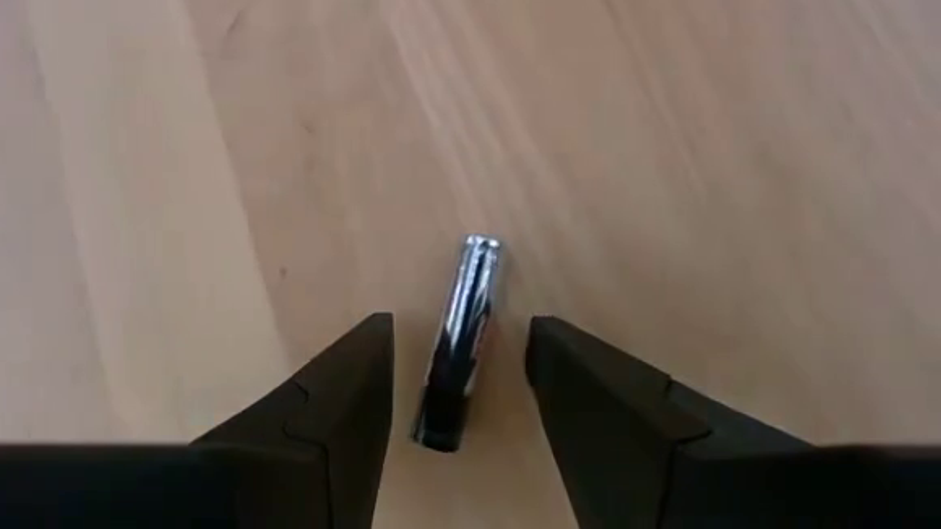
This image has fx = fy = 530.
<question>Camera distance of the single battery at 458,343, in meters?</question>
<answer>The z-distance from the camera to the single battery at 458,343 is 0.097 meters.</answer>
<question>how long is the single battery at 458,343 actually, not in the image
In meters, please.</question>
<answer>The real-world length of the single battery at 458,343 comes to approximately 0.040 meters.</answer>
